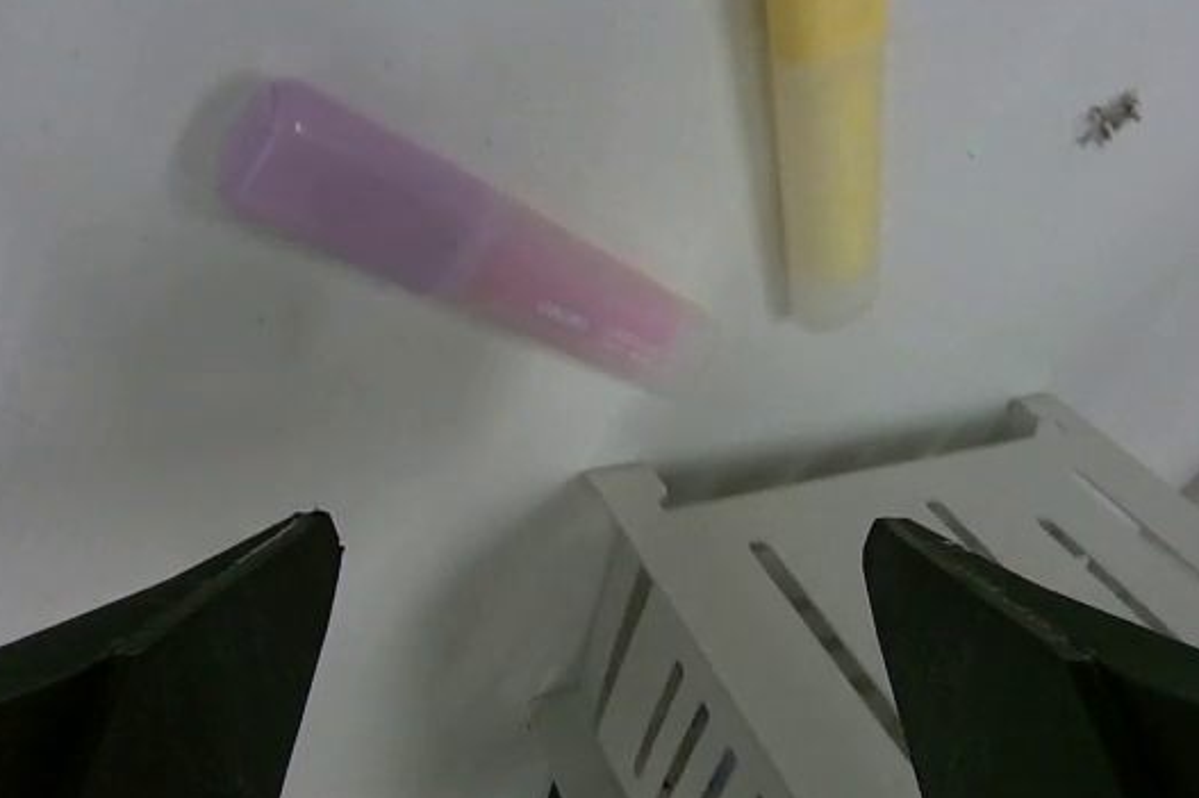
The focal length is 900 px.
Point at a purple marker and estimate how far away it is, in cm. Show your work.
Pixel: (447, 239)
Endpoints: (417, 293), (479, 177)
Apparent size = √((479 - 417)² + (293 - 177)²) = 132 px
Actual size ≈ 2.5 cm
Distance = focal length · actual size / apparent size = 900 · 2.5 / 132 = 17.0 cm
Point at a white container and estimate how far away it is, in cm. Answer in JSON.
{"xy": [763, 660], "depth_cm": 19.6}
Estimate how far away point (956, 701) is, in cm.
10.9
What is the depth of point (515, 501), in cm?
23.1
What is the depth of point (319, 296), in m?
0.171
